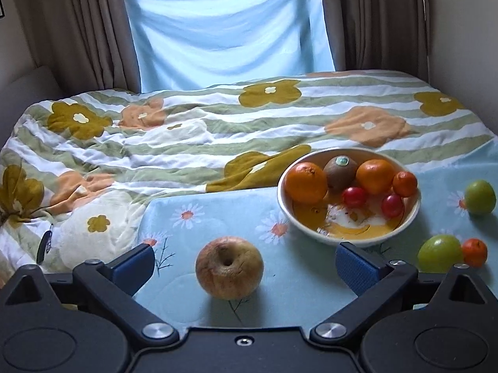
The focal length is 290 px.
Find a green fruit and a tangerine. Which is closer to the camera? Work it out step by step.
Green fruit: at (440, 252), depth: about 25.8 cm
Tangerine: at (307, 179), depth: about 38.3 cm
Depths: 25.8 < 38.3
Closer: green fruit
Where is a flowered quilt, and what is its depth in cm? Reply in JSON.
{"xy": [83, 162], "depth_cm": 100.7}
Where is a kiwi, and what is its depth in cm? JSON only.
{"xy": [342, 169], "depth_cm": 40.7}
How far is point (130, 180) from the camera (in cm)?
91.2
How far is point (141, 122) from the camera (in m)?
1.229
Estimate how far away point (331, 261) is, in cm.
33.5
